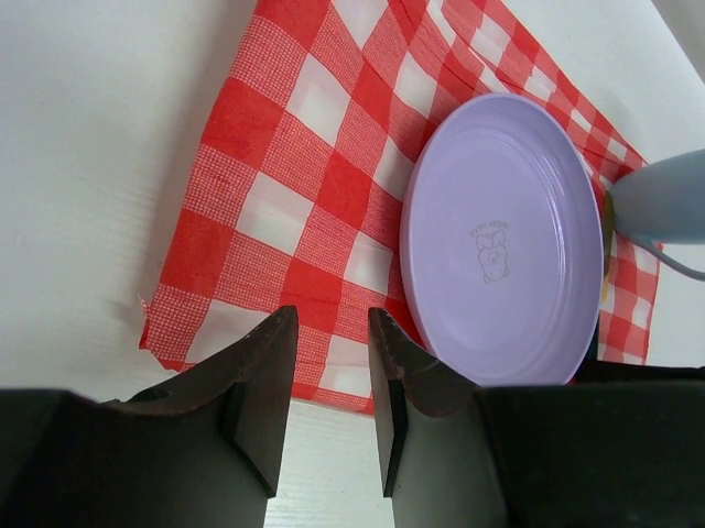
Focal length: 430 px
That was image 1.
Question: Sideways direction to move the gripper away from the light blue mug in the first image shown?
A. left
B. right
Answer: A. left

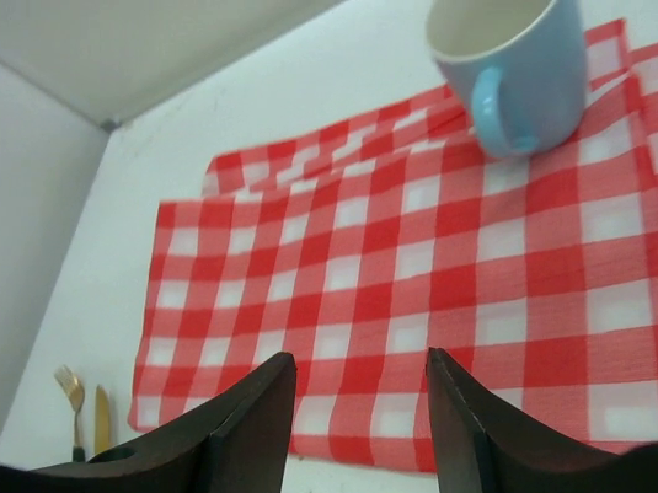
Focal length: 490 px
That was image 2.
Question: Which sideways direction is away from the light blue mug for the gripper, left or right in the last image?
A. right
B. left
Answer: B. left

